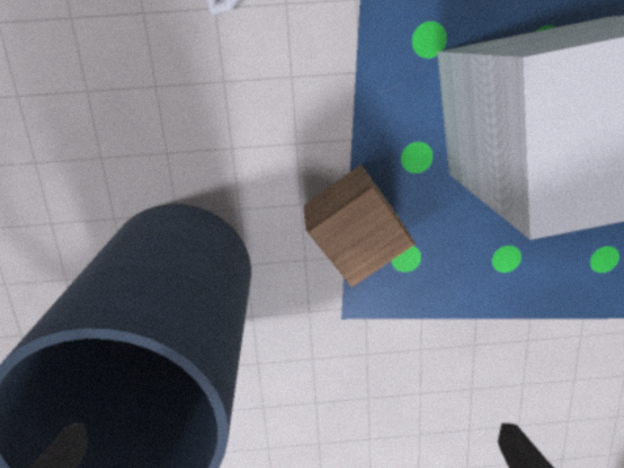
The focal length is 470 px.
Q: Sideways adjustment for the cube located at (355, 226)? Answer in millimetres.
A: 24 millimetres to the right
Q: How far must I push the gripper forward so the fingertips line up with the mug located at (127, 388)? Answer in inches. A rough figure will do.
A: 3 inches
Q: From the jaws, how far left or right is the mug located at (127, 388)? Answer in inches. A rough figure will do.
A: 3 inches to the left
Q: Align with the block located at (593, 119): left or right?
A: right
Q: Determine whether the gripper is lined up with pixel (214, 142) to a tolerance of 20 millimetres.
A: no
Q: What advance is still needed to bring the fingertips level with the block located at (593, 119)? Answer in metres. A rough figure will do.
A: 0.05 metres
